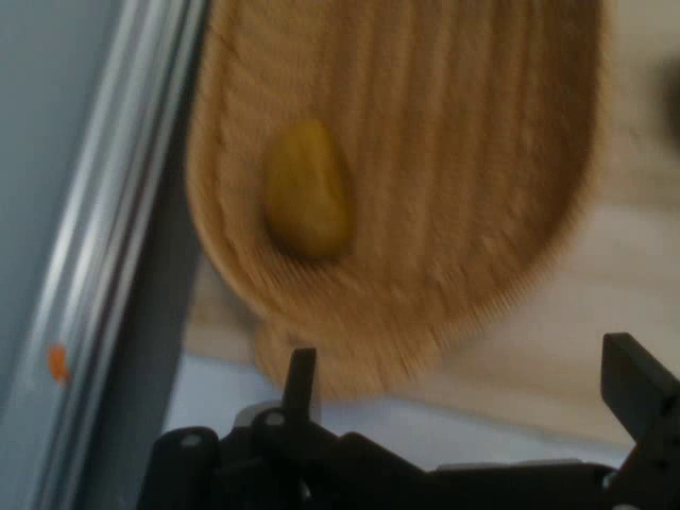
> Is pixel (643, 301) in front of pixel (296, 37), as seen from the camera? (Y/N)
Y
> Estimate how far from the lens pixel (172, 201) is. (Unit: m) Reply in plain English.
In camera coordinates, pixel (172, 201) has a depth of 0.674 m.
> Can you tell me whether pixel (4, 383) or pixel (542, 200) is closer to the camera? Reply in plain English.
Pixel (4, 383) and pixel (542, 200) differ in depth, and the closer of them is pixel (542, 200).
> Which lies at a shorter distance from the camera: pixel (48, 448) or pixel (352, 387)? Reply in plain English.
When pixel (48, 448) and pixel (352, 387) are compared by distance to the camera, the closer is pixel (352, 387).
